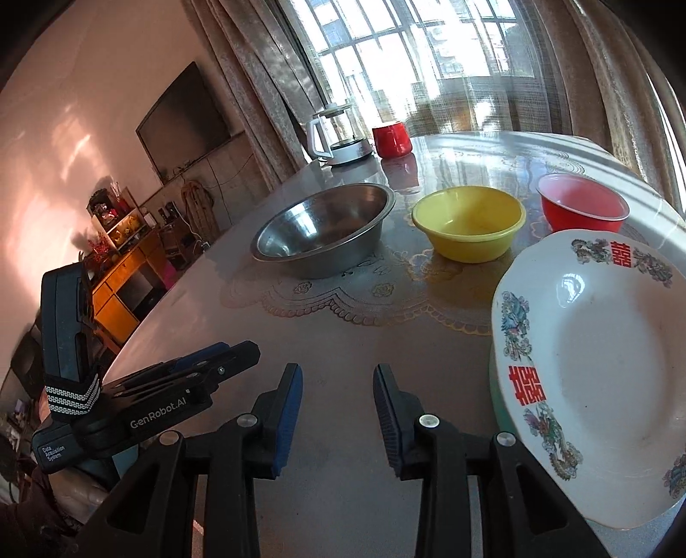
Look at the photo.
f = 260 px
Checking: how far is the surface at x=383, y=268 from my camera right now (centimeters)? -> 26.9 cm.
Need depth of the surface at x=187, y=336 from the camera. (Unit: centimeters) -> 31.1 cm.
What's the distance between the surface at x=187, y=336 and the surface at x=364, y=462 (centimeters)? -> 28.3 cm.
Of the two, the surface at x=364, y=462 and the surface at x=263, y=368, which one is farther back? -> The surface at x=263, y=368.
